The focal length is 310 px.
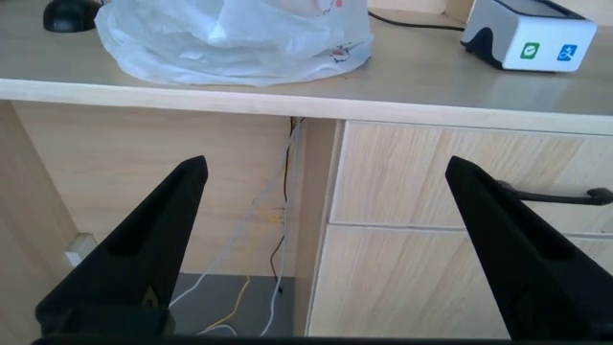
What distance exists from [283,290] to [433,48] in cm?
99.3

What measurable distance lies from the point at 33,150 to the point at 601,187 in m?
1.203

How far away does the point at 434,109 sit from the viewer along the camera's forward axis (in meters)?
0.279

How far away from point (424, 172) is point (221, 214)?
818mm

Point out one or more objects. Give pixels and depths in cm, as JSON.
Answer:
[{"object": "mouse", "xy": [67, 14], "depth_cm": 36.7}, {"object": "open white shopping bag", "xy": [230, 43], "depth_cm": 23.7}, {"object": "white scanner", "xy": [527, 43], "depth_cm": 32.8}]

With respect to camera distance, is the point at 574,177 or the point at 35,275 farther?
the point at 35,275

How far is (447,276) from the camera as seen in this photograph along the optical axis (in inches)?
16.59

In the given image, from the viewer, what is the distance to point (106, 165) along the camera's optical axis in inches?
35.83

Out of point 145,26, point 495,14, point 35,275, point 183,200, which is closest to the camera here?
point 183,200

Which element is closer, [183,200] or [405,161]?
[183,200]

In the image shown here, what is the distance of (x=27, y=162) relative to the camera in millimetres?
849

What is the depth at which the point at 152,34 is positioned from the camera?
0.252 metres

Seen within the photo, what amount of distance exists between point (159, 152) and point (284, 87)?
2.339 feet

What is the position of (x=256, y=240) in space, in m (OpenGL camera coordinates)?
(-0.169, -0.204, -1.096)

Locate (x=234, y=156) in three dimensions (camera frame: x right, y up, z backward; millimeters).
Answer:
(-199, 71, -884)

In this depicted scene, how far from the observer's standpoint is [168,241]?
0.093m

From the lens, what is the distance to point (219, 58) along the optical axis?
9.81 inches

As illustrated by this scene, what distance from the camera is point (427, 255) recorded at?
397 millimetres
